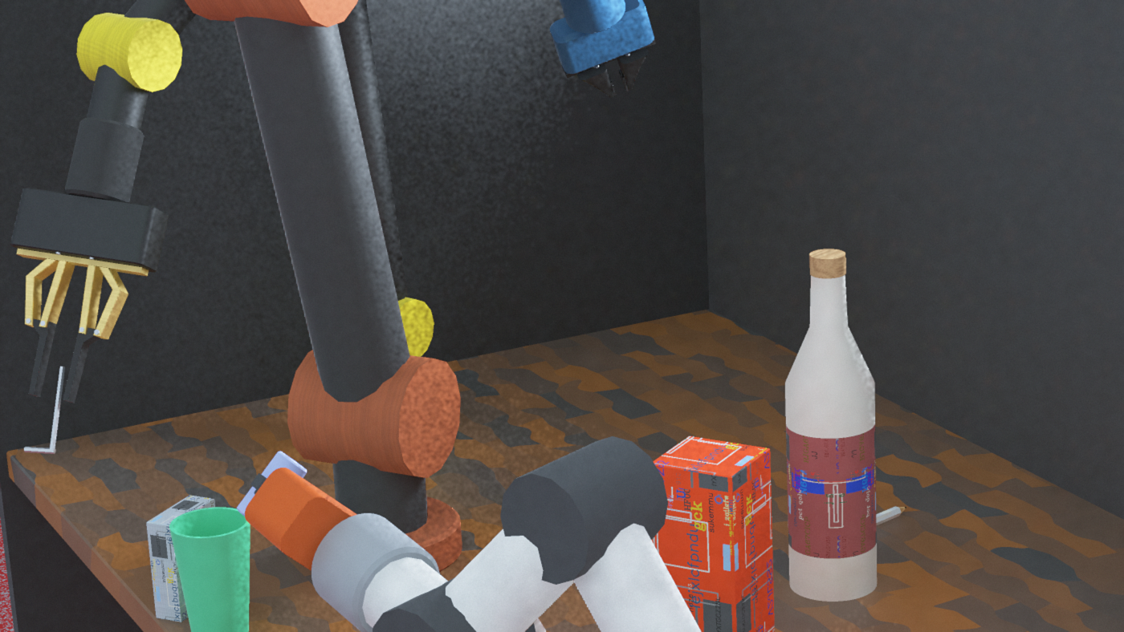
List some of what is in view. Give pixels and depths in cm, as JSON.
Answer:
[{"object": "cup", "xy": [213, 568], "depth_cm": 219.4}, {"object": "hex key", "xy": [54, 422], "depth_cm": 233.5}]

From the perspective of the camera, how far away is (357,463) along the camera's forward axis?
232.7cm

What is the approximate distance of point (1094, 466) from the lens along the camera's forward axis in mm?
2420

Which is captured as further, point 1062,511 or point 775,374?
point 775,374

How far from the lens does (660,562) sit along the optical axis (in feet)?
5.654

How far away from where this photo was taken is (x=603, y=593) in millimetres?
1708

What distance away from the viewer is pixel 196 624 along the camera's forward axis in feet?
7.290

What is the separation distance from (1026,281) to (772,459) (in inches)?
12.21

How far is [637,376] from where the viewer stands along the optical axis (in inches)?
111.66

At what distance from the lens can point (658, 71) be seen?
115.73 inches

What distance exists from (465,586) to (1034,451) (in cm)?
92.4

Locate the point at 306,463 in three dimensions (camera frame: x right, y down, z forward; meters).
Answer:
(-0.257, 0.149, 2.631)

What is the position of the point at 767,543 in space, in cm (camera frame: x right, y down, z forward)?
(16.3, 18.1, 208.2)

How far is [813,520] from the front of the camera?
2235mm

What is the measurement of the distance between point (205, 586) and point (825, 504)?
0.529 metres

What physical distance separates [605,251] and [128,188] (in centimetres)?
75.2

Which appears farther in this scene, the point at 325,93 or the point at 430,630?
the point at 325,93

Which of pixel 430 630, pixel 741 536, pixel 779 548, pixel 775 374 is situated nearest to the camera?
pixel 430 630
